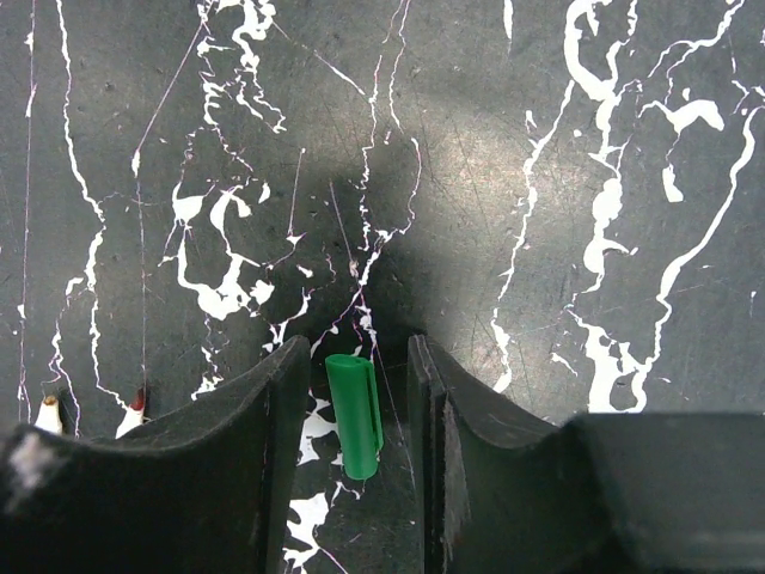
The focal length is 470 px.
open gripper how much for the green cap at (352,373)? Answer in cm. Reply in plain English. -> The real-world width of the green cap at (352,373) is close to 1.4 cm.
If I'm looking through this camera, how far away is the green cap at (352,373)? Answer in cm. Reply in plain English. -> In camera coordinates, the green cap at (352,373) has a depth of 14.4 cm.
